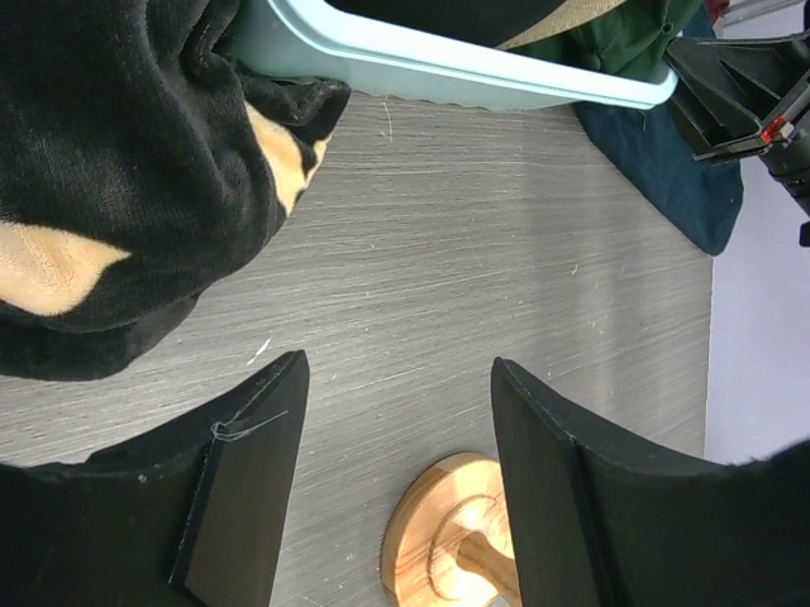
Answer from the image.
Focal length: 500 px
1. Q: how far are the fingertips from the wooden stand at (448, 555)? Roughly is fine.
Looks like 328 mm.
